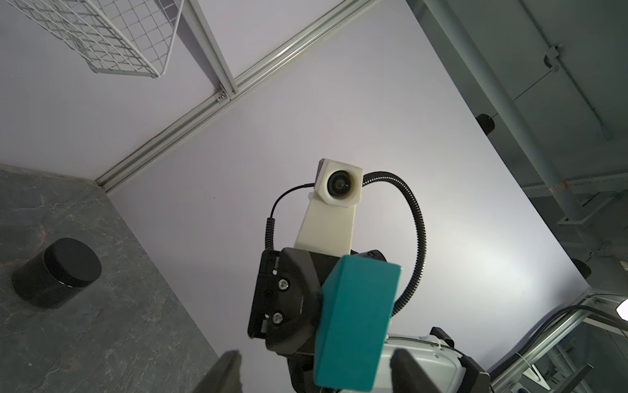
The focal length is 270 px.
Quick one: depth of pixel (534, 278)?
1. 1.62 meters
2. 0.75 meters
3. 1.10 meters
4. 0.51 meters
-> 2
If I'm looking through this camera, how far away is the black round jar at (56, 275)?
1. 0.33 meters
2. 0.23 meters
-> 1
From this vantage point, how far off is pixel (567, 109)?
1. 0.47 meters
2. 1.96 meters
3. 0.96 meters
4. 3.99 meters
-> 2
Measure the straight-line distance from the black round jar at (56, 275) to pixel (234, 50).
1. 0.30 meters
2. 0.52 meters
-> 2
